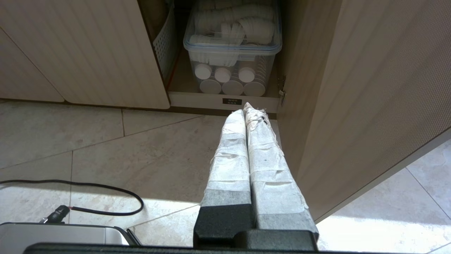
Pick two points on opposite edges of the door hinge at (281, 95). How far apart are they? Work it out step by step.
Physical size ≈ 9.9 cm
Edges: (281, 77), (282, 106)
Size in pixels = √((282 − 281)² + (106 − 77)²) = 29 px
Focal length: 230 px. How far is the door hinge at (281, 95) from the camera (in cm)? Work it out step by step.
Distance = focal length × physical size ÷ size in pixels = 230 × 9.9 ÷ 29 = 78.5 cm
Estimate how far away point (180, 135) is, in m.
0.872
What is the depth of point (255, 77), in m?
0.784
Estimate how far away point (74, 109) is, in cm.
94.5
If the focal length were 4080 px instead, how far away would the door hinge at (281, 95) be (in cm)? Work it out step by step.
Distance = focal length × physical size ÷ size in pixels = 4080 × 9.9 ÷ 29 = 1392.8 cm
